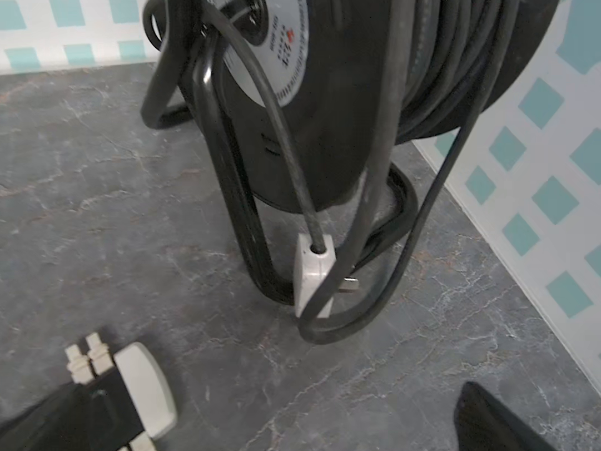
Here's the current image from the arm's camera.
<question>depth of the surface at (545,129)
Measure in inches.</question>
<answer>13.9 inches.</answer>
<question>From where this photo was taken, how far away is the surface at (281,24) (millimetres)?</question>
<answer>159 millimetres.</answer>
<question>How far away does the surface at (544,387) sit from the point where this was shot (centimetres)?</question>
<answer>32.3 centimetres.</answer>
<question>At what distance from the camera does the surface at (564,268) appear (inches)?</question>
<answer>14.4 inches.</answer>
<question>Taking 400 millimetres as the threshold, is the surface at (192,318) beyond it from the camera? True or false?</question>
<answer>False.</answer>
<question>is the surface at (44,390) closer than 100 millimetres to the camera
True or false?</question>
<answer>False.</answer>
